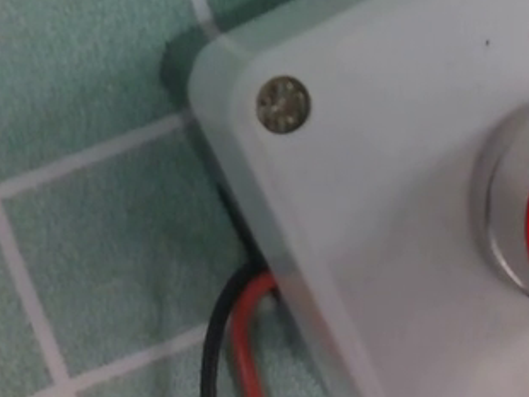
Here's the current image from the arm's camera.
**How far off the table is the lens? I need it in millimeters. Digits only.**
185

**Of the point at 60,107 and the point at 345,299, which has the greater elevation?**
point at 345,299

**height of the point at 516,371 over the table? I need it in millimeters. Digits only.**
65

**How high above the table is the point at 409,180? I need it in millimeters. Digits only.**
65

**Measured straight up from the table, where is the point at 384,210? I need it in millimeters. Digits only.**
65

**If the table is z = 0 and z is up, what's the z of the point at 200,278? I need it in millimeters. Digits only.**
0

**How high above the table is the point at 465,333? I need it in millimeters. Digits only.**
65

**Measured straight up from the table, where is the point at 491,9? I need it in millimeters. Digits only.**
64

